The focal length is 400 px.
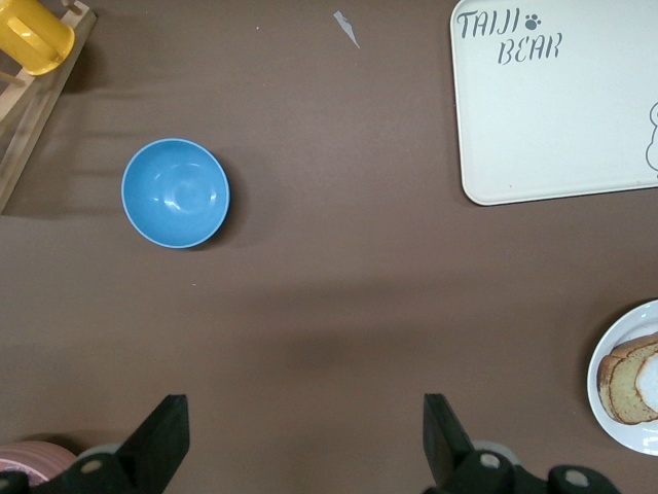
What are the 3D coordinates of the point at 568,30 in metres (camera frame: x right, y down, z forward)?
(0.302, -0.283, 0.506)

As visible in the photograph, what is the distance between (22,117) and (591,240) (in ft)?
2.533

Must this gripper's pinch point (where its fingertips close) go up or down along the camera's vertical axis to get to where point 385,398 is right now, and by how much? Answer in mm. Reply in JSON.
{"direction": "down", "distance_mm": 147}

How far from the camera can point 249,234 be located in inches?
21.46

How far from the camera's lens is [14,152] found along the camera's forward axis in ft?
1.713

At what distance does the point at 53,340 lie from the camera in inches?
22.40

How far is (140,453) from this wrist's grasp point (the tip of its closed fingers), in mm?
67

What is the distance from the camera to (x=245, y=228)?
544 mm

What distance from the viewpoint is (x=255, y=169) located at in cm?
53.5

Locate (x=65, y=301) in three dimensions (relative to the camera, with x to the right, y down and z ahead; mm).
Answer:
(-380, 70, 562)

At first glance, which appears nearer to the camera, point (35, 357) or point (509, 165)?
point (509, 165)

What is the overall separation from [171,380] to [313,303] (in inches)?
9.28

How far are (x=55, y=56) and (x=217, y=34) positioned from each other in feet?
0.623

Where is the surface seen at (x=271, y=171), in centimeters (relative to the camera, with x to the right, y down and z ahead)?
(-8.1, -10.8, 53.5)

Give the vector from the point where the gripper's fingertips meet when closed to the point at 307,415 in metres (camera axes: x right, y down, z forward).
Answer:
(-0.025, 0.173, 0.407)

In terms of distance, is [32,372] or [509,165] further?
[32,372]

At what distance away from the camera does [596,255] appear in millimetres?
538

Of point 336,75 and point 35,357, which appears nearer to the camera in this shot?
point 336,75

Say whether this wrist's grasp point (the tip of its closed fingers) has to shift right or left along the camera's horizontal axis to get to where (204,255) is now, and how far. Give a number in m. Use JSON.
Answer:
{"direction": "left", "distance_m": 0.167}

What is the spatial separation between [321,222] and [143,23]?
0.350m

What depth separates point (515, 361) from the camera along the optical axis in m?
0.556

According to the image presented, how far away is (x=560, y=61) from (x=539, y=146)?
11.0 cm

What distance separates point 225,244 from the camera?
1.796ft

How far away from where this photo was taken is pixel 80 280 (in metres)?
0.558

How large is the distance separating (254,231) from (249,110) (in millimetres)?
160
